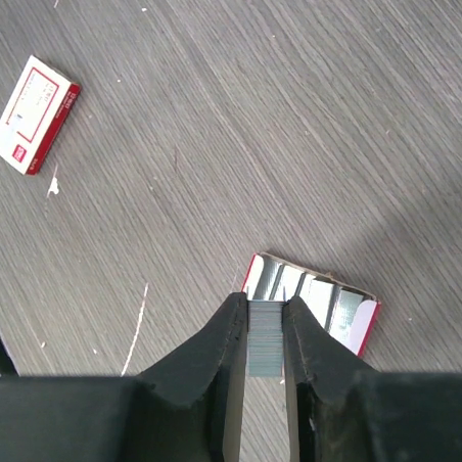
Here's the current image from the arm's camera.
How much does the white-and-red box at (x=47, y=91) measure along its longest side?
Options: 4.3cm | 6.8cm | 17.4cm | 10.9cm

6.8cm

